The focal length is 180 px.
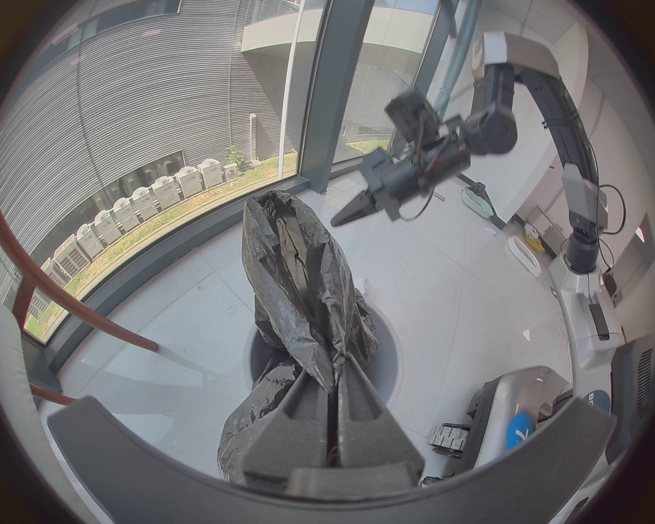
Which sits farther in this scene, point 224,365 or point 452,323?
point 452,323

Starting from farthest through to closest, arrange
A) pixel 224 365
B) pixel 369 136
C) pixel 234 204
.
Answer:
pixel 369 136 → pixel 234 204 → pixel 224 365

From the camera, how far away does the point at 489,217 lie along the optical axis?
1.491 m

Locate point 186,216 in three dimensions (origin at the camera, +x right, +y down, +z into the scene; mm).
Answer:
(-532, -175, 550)

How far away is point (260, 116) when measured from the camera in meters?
0.542

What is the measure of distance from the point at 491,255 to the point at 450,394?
1087 millimetres

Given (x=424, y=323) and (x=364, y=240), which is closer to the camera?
(x=424, y=323)

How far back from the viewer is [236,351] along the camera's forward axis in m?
0.395

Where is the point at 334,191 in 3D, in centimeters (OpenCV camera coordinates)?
(4.1, -40.9, 97.9)

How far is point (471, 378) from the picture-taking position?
0.443 m

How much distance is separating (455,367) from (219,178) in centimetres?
109.9

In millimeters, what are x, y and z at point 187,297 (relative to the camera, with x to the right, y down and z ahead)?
(-421, 107, 445)

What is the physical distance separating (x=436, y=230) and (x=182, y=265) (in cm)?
126.3

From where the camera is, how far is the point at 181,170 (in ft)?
1.454

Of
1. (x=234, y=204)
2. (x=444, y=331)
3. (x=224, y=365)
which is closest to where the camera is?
(x=224, y=365)

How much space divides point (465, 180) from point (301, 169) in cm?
274.8

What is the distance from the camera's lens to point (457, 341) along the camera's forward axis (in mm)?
529

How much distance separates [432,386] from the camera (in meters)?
0.420

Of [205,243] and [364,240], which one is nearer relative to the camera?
[205,243]

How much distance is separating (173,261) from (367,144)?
5.150 feet

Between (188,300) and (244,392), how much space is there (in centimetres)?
30.9

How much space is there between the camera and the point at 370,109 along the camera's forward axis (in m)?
1.043

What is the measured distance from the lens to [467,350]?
0.511 meters
